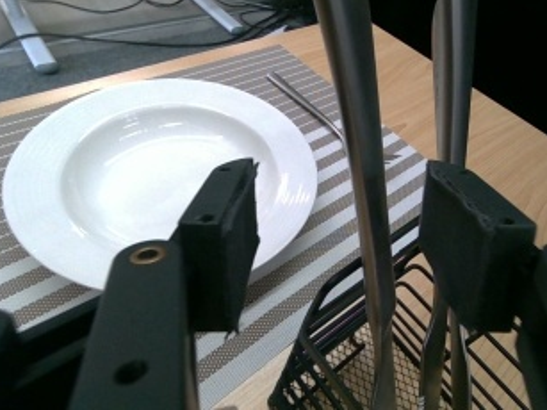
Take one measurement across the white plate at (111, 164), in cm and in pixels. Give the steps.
Real span ~ 20.4 cm
Edges: (4, 199), (312, 160)
Span in pixels = sqrt((312 - 4)**2 + (199 - 160)**2) = 310 px
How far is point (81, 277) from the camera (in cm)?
21.3
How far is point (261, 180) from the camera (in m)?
0.311
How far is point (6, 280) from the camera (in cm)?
23.8
